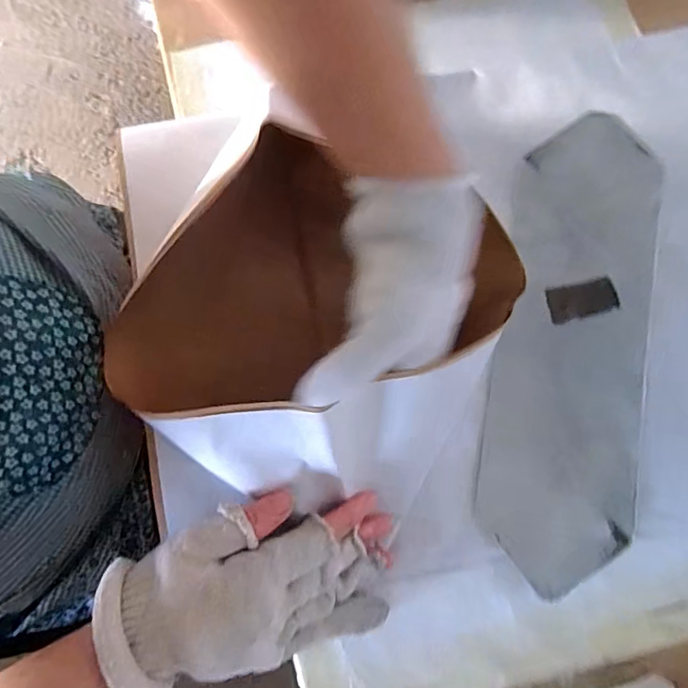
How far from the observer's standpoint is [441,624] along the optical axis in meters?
0.297

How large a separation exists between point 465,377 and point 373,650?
18.2 cm

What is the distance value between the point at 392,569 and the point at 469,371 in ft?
0.443

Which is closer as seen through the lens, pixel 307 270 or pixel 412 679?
pixel 412 679

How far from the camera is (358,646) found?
29.8cm

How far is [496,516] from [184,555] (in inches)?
7.66

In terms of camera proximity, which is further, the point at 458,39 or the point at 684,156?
the point at 458,39

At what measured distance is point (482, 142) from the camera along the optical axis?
365 mm

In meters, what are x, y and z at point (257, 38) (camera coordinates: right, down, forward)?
(-0.033, -0.117, 0.181)

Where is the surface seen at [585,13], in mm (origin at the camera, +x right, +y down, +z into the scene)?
(199, -273, 389)

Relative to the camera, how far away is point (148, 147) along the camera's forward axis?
0.362 m

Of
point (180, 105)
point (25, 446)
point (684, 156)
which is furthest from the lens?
point (180, 105)

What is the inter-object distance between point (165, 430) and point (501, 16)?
0.418 m

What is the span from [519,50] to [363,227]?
0.266m

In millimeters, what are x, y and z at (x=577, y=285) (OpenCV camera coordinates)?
(164, -41, 332)

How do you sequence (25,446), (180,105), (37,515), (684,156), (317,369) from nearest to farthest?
(317,369)
(25,446)
(37,515)
(684,156)
(180,105)

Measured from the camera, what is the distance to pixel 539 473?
312 mm

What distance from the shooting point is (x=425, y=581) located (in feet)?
0.986

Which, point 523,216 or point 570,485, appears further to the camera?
point 523,216

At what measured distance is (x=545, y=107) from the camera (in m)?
0.363

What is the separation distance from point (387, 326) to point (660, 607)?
25.7 cm

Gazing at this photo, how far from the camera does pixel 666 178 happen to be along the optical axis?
33.6 centimetres

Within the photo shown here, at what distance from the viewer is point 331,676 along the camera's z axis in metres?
0.294
